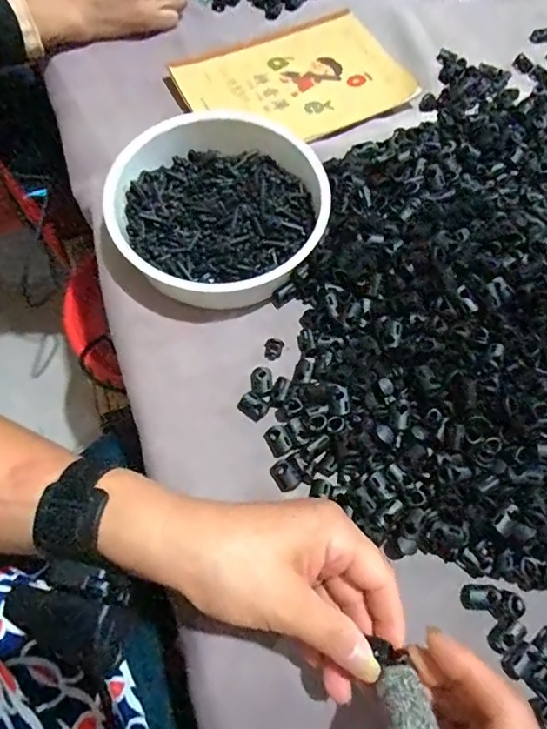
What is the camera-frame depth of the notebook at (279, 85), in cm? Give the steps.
Edges: (188, 109), (386, 50)
True span parallel to the image plane ≈ 19.9 cm
Span in the image = sqrt((386 - 188)^2 + (109 - 50)^2) = 207 px
Focal length ≈ 510 px
Depth = focal length * true span / span in the image = 510 * 19.9 / 207 = 49.0 cm
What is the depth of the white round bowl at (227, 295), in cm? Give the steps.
Edges: (102, 206), (331, 206)
True span parallel to the image plane ≈ 17.8 cm
Span in the image = 331 - 102 = 229 px
Depth = focal length * true span / span in the image = 510 * 17.8 / 229 = 39.6 cm
